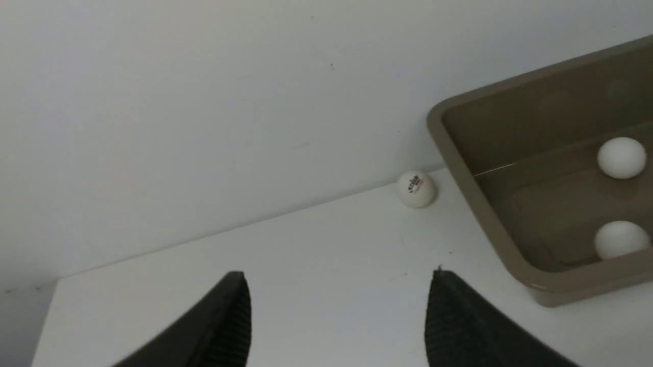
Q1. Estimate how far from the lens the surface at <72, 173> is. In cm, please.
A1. Around 44.6 centimetres.

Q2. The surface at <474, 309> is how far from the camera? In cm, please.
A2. Approximately 9.3 centimetres.

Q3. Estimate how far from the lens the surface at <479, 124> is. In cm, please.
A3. The surface at <479, 124> sits about 46.8 centimetres away.

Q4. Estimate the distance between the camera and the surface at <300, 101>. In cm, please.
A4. About 43.7 centimetres.

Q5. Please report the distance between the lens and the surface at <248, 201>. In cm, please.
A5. 51.4 centimetres from the camera.

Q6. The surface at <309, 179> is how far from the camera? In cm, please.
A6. The surface at <309, 179> sits about 50.8 centimetres away.

